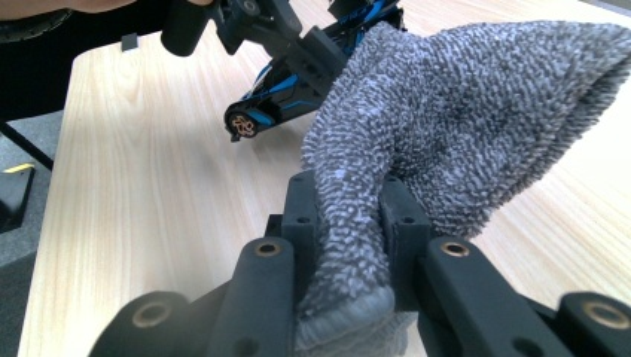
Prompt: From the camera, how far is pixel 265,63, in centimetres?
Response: 36.2 centimetres

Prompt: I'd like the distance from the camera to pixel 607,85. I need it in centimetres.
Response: 8.8 centimetres

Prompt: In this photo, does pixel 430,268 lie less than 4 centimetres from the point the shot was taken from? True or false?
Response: false

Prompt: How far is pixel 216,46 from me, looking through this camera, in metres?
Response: 0.402 metres

